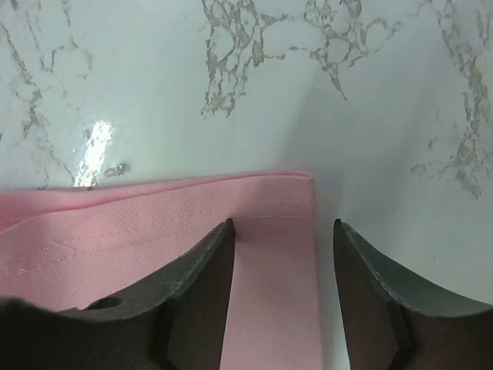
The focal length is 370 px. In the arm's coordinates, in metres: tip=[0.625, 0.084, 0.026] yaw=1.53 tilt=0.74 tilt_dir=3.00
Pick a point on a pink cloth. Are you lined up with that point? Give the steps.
Pink cloth: at (63, 249)
Where the gripper would land if lowered vertically: (282, 228)
Gap right in the image ≈ -0.089 m
Gap up in the image ≈ -0.007 m
Image right, in the arm's axes = (cos(yaw), sin(yaw)) = (cos(1.53), sin(1.53)) = (0.041, 0.999)
Image up, in the arm's axes = (-sin(yaw), cos(yaw)) = (-0.999, 0.041)
Move = gap right × image right + gap up × image up = -0.089 × (0.041, 0.999) + (-0.007) × (-0.999, 0.041) = (0.003, -0.089) m
Target = tip + move = (0.625, 0.084) + (0.003, -0.089) = (0.628, -0.005) m
Distance to move = √(0.003² + (-0.089)²) = 0.089 m
Lined up (within 0.02 m)? 0.089 ≥ 0.02, so no
